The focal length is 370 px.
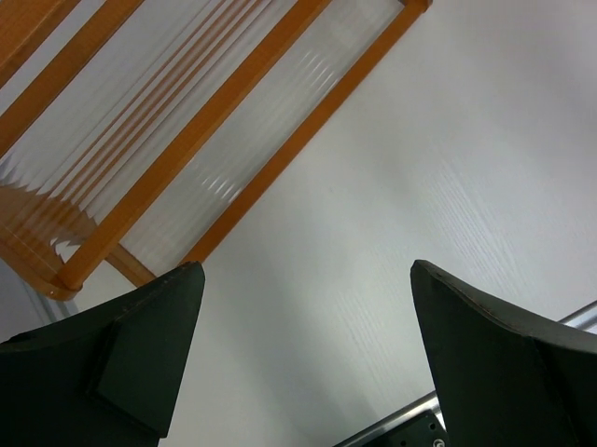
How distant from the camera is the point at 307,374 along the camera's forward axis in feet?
1.444

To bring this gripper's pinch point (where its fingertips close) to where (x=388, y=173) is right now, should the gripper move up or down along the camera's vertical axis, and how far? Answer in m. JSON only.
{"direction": "up", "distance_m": 0.082}

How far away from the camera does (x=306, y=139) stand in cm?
44.1

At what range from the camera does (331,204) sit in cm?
44.9

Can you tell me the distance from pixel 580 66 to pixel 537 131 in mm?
100

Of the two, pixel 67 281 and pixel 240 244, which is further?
pixel 240 244

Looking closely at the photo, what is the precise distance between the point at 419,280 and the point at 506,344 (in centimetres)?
6.1

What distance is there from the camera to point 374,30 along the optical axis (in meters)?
0.456

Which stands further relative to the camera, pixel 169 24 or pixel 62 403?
pixel 169 24

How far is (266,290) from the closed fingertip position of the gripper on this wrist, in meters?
0.306

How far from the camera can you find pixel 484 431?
8.8 centimetres

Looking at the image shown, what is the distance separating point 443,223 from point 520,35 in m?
0.258

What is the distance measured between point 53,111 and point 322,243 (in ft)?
1.222

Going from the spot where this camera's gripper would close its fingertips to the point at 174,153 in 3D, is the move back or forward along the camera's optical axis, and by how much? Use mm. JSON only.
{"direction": "forward", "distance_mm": 152}

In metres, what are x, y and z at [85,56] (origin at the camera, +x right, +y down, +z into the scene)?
(-0.185, -0.142, 0.305)

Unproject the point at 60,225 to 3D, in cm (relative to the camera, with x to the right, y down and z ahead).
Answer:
(-25.1, 0.2, 37.2)

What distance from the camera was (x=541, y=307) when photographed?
439 mm

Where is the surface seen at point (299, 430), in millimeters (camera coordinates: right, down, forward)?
(-4, 250, 437)

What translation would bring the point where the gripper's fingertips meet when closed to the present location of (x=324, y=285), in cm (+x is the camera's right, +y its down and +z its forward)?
(2.5, 5.6, 29.6)

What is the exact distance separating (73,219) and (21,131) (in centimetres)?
12.5

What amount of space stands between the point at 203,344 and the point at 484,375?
1.340ft

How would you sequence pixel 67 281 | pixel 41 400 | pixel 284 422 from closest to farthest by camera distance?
pixel 41 400 → pixel 67 281 → pixel 284 422

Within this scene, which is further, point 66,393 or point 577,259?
point 577,259

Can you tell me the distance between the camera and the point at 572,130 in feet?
1.469

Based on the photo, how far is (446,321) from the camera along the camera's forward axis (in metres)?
0.111

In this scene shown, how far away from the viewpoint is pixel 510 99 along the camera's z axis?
17.75 inches

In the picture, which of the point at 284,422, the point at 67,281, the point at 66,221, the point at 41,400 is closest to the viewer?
the point at 41,400
